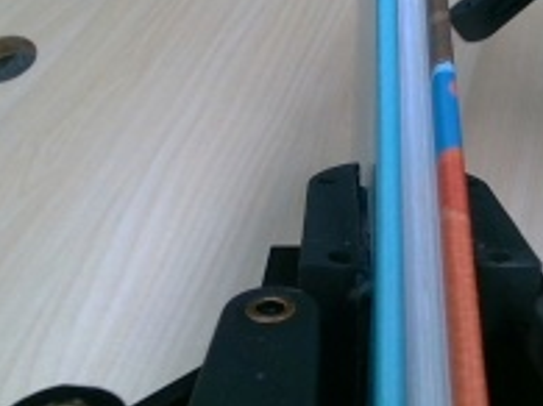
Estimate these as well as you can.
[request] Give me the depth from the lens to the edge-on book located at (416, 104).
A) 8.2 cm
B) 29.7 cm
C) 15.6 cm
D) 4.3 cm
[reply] A)
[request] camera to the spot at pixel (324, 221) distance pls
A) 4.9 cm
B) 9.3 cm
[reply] B)
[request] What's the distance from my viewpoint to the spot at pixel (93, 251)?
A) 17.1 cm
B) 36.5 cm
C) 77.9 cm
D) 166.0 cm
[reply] B)
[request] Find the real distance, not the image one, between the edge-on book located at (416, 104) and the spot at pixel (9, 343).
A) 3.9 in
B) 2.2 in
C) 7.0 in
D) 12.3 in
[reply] D)
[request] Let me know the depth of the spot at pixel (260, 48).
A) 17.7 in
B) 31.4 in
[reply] A)
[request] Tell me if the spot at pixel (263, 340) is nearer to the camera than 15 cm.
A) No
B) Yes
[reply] B)
